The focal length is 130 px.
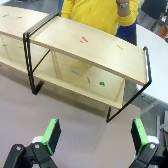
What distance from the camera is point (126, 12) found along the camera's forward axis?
0.583 metres

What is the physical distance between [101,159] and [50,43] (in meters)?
0.522

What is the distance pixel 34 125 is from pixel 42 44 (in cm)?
37.0

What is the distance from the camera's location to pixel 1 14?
1.382 ft

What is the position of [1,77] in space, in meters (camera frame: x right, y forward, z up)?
(-0.481, 0.629, 0.039)

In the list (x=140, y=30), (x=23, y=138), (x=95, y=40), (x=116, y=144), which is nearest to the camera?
(x=95, y=40)

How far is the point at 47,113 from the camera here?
22.99 inches

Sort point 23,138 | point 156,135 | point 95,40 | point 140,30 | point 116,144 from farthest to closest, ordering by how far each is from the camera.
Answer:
point 156,135 → point 140,30 → point 116,144 → point 23,138 → point 95,40

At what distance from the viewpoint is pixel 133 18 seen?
645 mm

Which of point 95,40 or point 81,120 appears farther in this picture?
point 81,120

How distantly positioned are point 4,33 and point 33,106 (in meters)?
0.368

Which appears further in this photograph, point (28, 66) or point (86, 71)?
point (86, 71)

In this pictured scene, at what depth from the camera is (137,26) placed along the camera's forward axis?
4.745 feet

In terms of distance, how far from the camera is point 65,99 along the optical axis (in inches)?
25.49

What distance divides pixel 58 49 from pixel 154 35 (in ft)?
5.326

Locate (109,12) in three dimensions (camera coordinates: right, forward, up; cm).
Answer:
(16.1, 71.8, 46.6)

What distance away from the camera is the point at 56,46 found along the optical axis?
0.362 m

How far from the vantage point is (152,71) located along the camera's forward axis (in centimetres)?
95.9

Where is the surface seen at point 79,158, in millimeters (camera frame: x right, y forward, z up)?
(-25, 494, -329)

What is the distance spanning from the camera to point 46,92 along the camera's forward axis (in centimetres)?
64.6

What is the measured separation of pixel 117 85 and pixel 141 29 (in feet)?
4.082

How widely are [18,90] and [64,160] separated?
414mm
